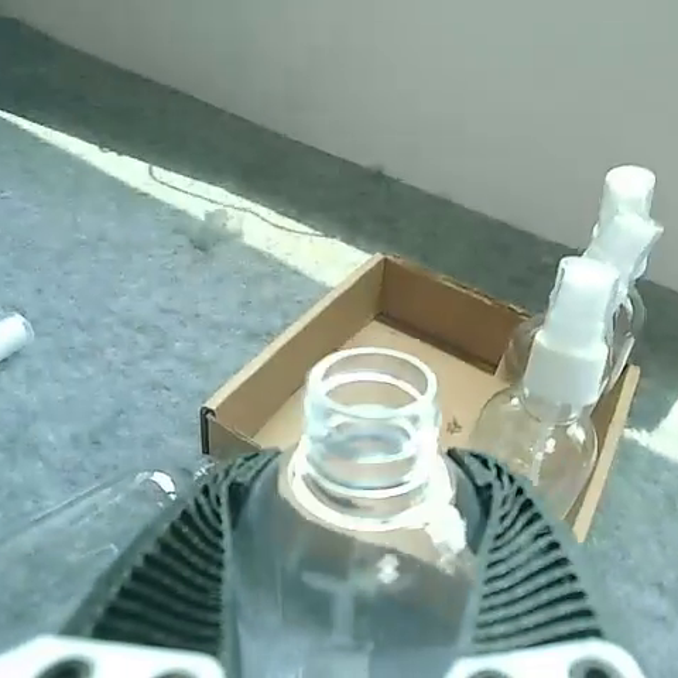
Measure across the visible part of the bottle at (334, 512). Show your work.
Physical span ≈ 3.7 cm
Opposite edges: (240, 512), (473, 512)
Apparent span = 473 - 240 = 233 px
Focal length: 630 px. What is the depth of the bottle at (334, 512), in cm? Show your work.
Depth = focal length × physical span / apparent span = 630 × 3.7 / 233 = 10.0 cm
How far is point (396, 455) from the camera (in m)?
0.10
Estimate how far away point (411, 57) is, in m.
0.47
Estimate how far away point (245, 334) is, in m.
0.35
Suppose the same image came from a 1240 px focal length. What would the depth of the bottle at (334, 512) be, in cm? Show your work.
Depth = focal length × physical span / apparent span = 1240 × 3.7 / 233 = 19.7 cm
